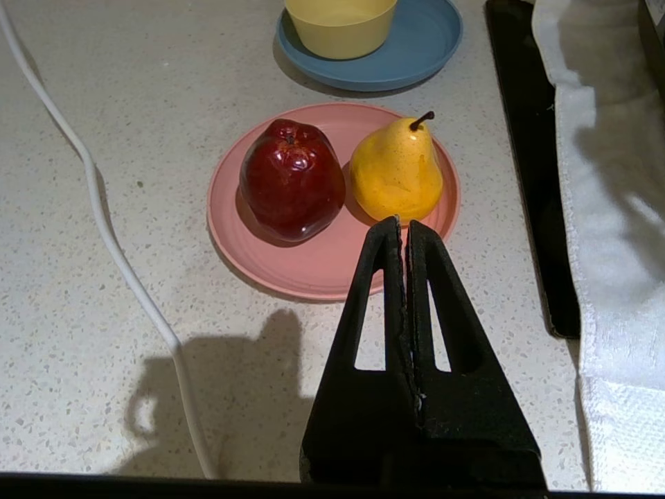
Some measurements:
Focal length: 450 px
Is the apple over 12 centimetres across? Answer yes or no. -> No
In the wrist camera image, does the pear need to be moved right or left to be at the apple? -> Left
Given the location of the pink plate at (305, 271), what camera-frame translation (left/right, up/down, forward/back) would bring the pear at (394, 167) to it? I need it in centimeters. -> Left by 6.6 centimetres; down by 7.4 centimetres; forward by 3.2 centimetres
